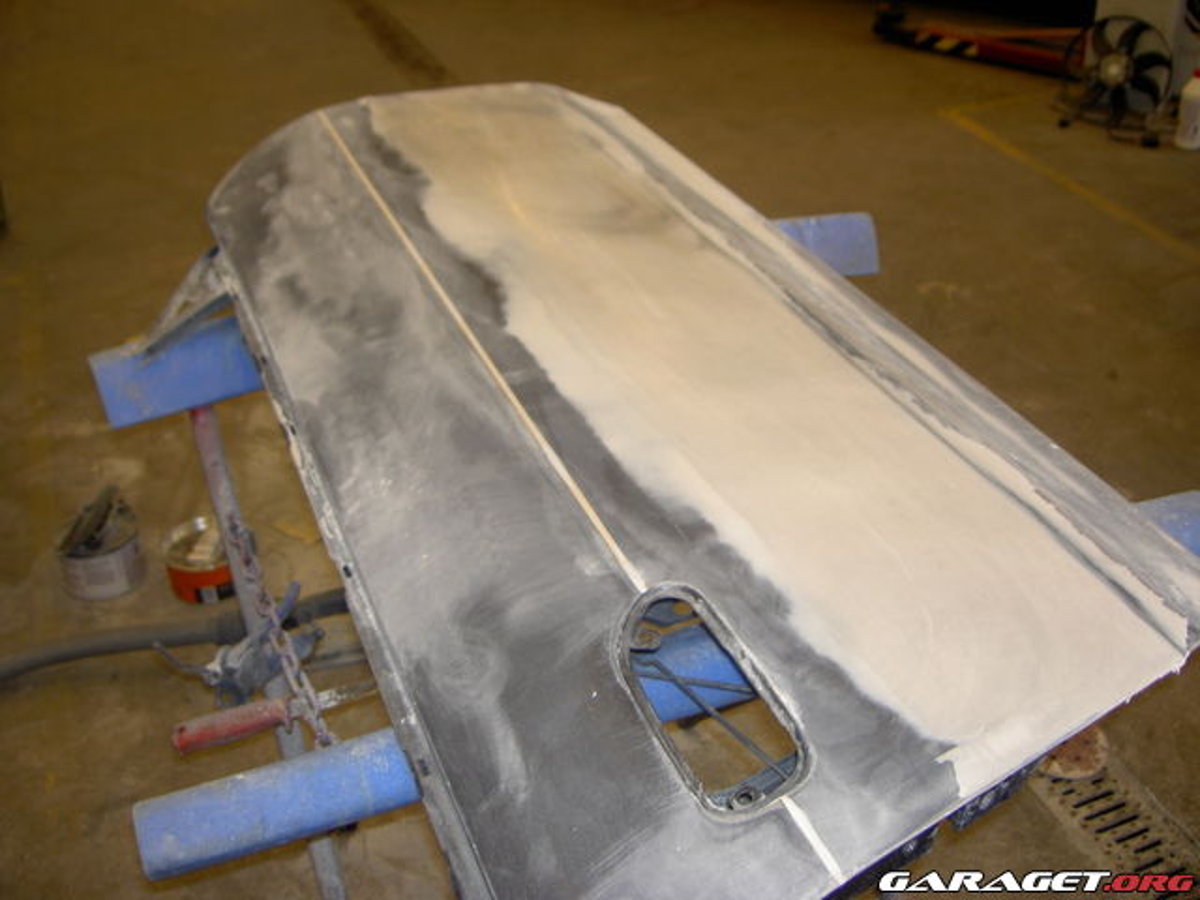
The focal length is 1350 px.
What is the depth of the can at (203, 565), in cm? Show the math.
Endpoints: (187, 520), (212, 603)
Physical size ≈ 15.5 cm
Size in pixels = sqrt((212 - 187)^2 + (603 - 520)^2) = 87 px
Depth = focal length * physical size / size in pixels = 1350 * 15.5 / 87 = 240.5 cm
